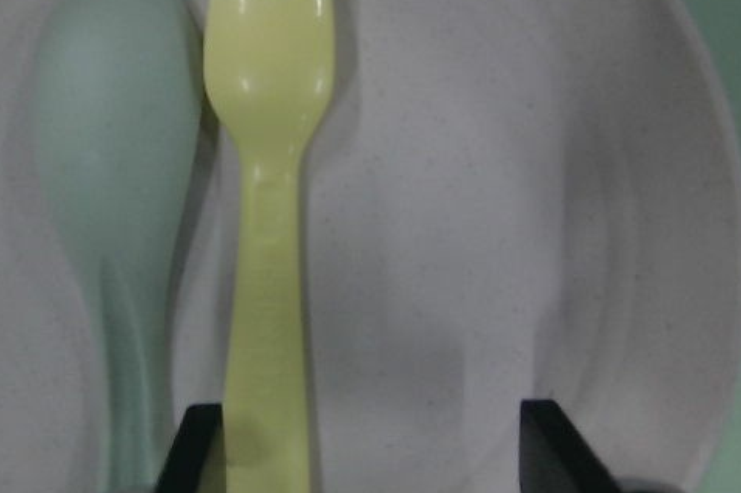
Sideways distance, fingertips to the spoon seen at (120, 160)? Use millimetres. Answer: 52 mm to the left.
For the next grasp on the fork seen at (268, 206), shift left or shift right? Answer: Left.
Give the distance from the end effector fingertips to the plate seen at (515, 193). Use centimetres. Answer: 6.3 cm.
